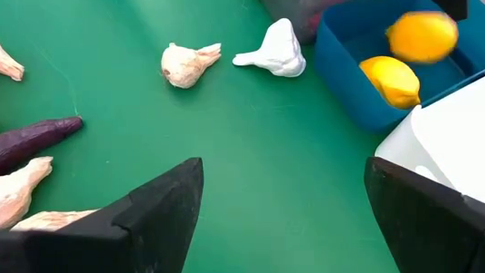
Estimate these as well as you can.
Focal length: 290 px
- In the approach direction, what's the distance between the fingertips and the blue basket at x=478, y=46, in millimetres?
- 251 millimetres
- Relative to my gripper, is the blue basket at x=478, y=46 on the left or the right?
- right
